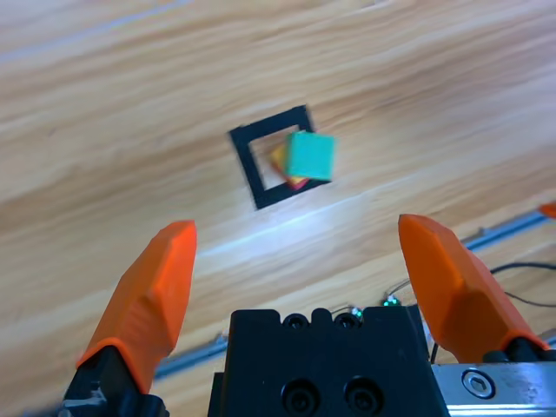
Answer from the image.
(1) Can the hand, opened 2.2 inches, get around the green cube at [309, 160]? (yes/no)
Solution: yes
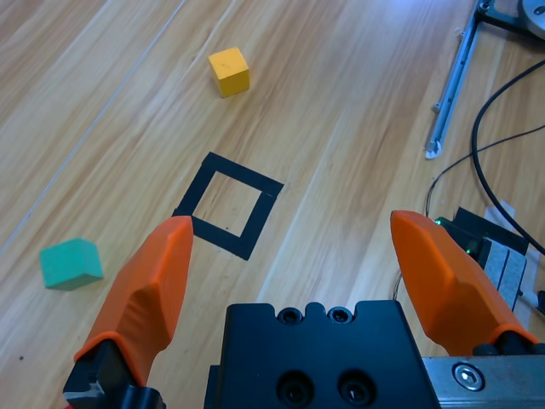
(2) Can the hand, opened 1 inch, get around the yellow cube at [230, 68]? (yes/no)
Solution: no
